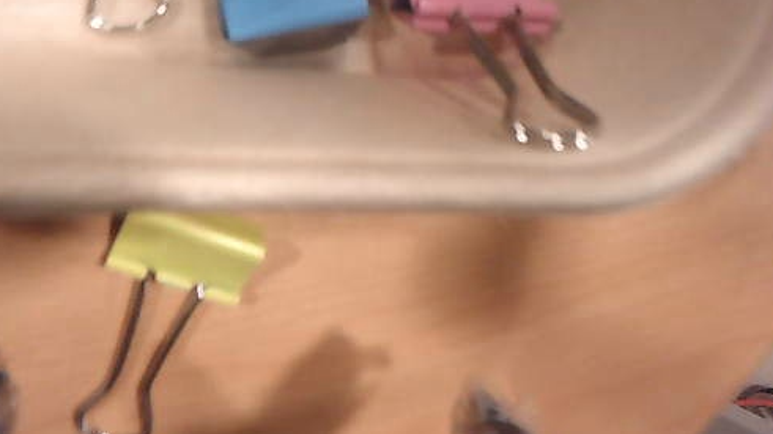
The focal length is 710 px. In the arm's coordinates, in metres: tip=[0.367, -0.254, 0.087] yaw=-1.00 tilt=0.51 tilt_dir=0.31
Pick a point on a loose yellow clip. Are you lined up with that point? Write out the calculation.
Loose yellow clip: at (181, 255)
Spot straight below the gripper: (224, 310)
Error right in the picture ~ -0.009 m
Error up in the picture ~ 0.012 m
Picture right, in the arm's axes = (cos(yaw), sin(yaw)) = (cos(-1.00), sin(-1.00)) = (0.540, -0.841)
Picture up, in the arm's axes = (-sin(yaw), cos(yaw)) = (0.841, 0.540)
Move = error right * picture right + error up * picture up = -0.009 * (0.540, -0.841) + 0.012 * (0.841, 0.540) = (0.005, 0.014) m
Target = tip + move = (0.367, -0.254) + (0.005, 0.014) = (0.372, -0.240) m
Distance to move = sqrt(0.005**2 + 0.014**2) = 0.015 m
Lined up (within 0.02 m)? 0.015 < 0.02, so yes
